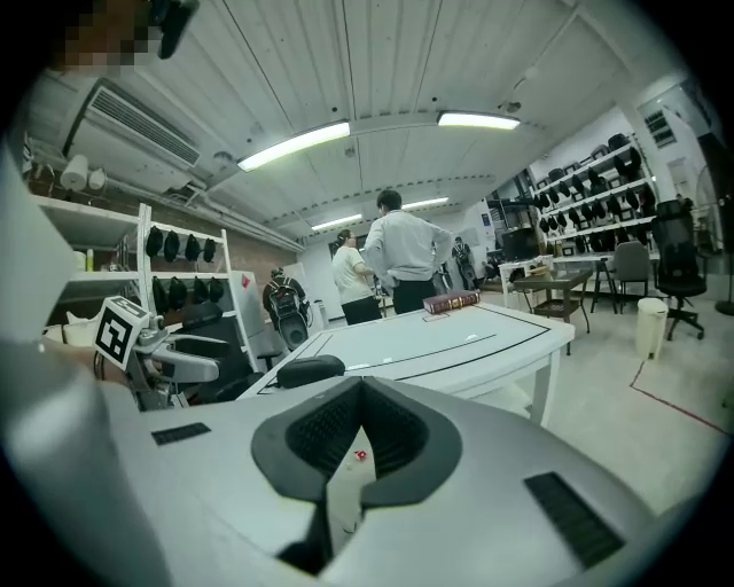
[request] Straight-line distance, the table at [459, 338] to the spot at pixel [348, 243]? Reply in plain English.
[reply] The distance from the table at [459, 338] to the spot at pixel [348, 243] is 179.5 cm.
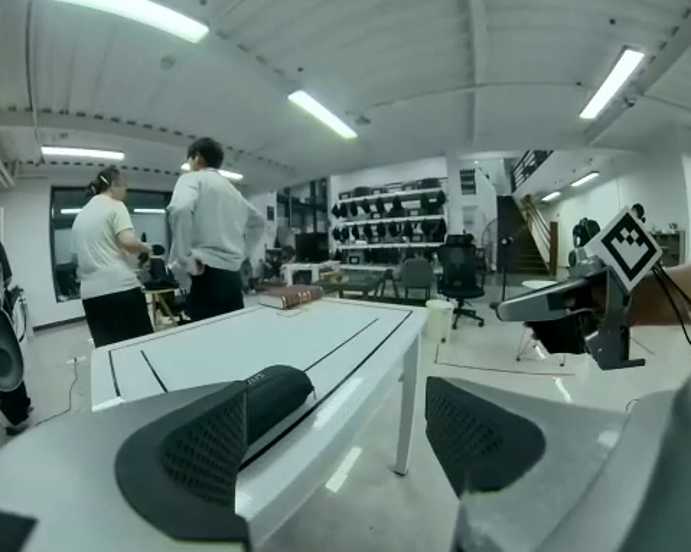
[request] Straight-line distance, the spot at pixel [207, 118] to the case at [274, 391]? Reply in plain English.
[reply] The distance from the spot at pixel [207, 118] to the case at [274, 391] is 355.8 cm.
